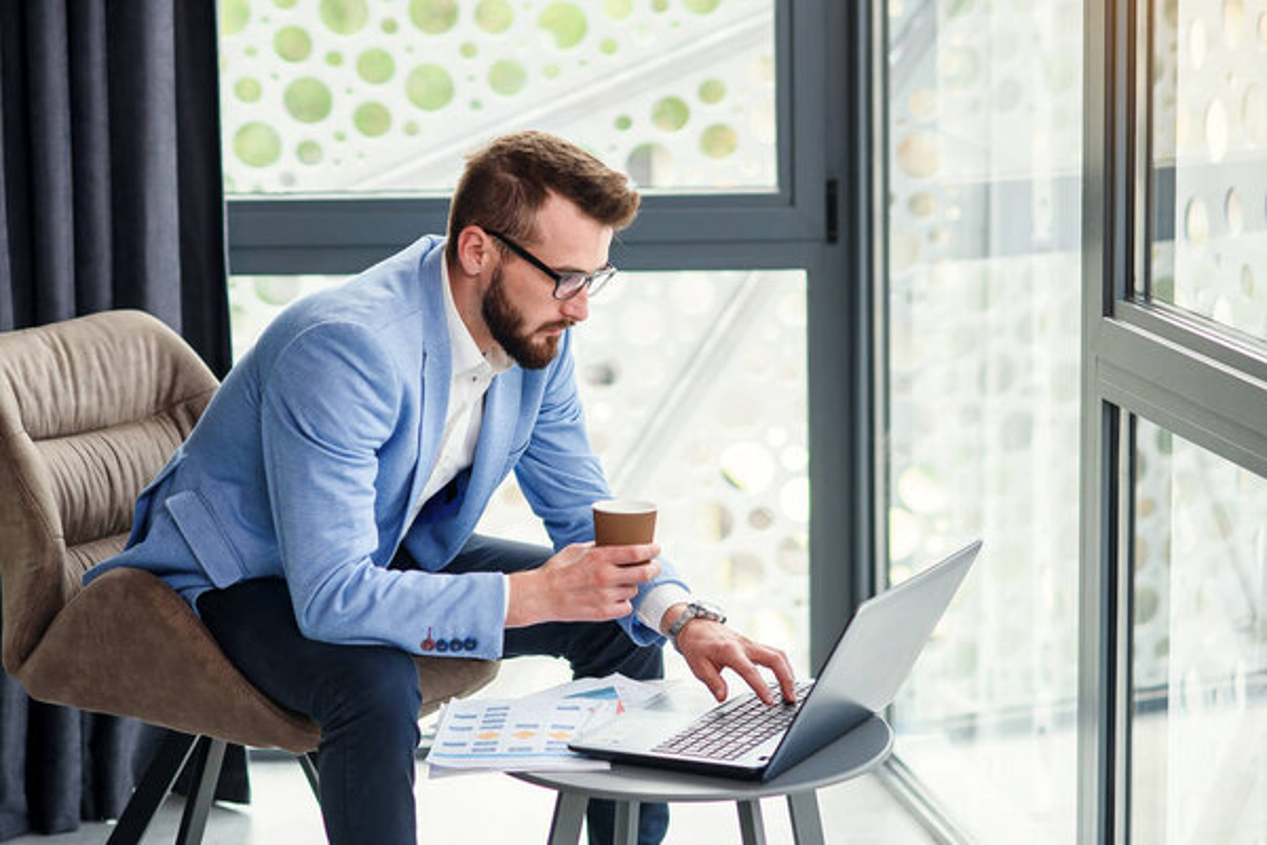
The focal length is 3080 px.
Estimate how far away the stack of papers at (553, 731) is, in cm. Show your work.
Endpoints: (436, 721), (662, 691)
Actual span ≈ 28.9 cm
Span in the image = √((662 - 436)² + (721 - 691)²) = 228 px
Distance = focal length · actual span / span in the image = 3080 · 28.9 / 228 = 390.4 cm
